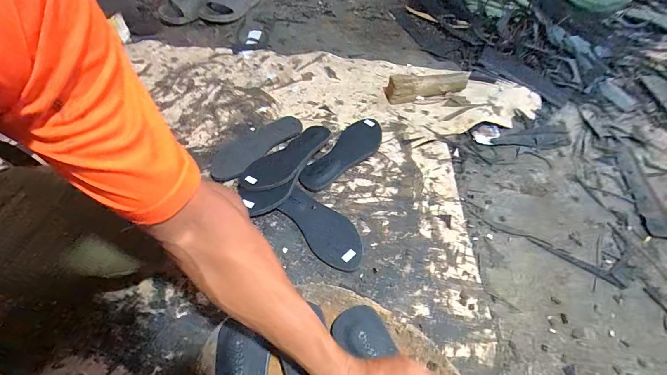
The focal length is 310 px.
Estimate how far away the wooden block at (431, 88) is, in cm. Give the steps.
Endpoints: (384, 89), (466, 86)
Real span ≈ 21.9 cm
Apparent span = √((466 - 384)² + (89 - 86)²) = 82 px
Distance from the camera = focal length × real span / apparent span = 310 × 21.9 / 82 = 82.8 cm
